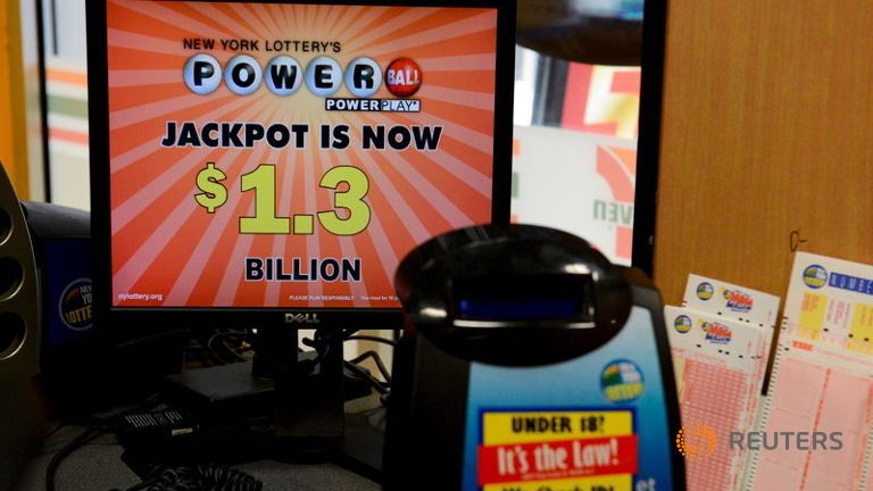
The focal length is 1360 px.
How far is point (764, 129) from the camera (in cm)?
110.7
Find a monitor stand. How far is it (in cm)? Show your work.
Pixel: (273, 410)
Opposite edges: (123, 442), (377, 410)
Size in the image = sqrt((377 - 123)**2 + (442 - 410)**2) = 256 px
Physical size ~ 24.0 cm
Depth = focal length * physical size / size in the image = 1360 * 24.0 / 256 = 127.5 cm
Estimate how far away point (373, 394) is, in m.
1.41
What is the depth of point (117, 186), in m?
1.24
